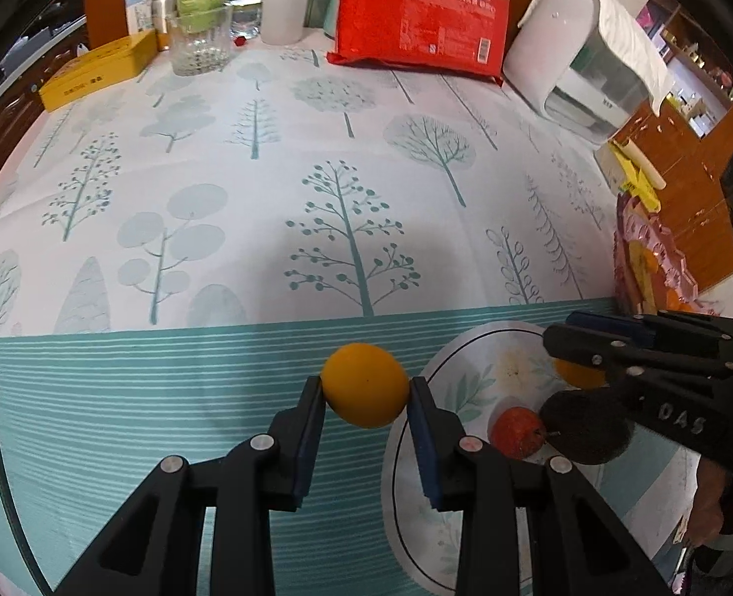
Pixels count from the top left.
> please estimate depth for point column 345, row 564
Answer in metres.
~0.116 metres
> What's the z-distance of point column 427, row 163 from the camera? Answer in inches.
~9.7 inches
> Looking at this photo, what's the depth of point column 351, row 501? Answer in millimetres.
~133 millimetres
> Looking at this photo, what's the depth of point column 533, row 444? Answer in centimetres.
~14.0 centimetres
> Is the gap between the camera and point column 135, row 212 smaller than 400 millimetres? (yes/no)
yes
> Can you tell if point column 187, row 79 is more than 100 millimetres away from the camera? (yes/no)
yes
